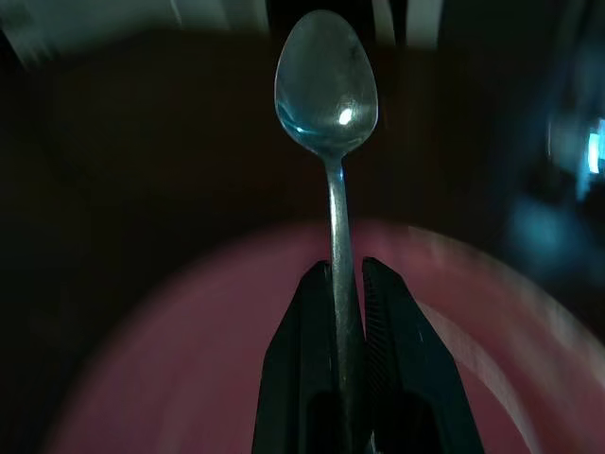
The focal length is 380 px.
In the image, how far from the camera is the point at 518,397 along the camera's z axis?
0.144m

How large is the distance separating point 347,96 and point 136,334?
13.6cm

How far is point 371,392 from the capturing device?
74 mm

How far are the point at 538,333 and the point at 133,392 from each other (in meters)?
0.167

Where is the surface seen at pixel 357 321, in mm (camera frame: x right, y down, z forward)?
(12, 21, 83)

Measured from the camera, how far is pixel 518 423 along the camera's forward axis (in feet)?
0.453

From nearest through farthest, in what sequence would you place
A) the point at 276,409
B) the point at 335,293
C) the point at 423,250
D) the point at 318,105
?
the point at 276,409 < the point at 335,293 < the point at 318,105 < the point at 423,250

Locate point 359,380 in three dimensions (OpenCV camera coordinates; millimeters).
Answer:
(11, 31, 74)

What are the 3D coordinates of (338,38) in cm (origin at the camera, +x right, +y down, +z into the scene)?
(1.4, -6.9, 14.2)

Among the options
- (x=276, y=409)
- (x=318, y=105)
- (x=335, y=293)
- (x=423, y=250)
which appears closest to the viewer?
(x=276, y=409)

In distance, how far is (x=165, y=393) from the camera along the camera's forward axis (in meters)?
0.152

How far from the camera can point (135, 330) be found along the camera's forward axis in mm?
174

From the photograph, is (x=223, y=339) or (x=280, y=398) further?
(x=223, y=339)

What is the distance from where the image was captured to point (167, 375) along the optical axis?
15.7 cm

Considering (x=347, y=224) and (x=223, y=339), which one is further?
(x=223, y=339)

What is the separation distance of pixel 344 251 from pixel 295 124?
0.057 meters

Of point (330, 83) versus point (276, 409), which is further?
point (330, 83)

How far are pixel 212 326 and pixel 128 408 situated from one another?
0.044 m

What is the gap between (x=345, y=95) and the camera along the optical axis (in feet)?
0.440

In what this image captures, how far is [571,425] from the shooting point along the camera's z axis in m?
0.134

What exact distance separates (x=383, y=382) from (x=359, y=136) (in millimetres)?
88

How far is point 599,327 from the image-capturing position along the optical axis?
0.168m
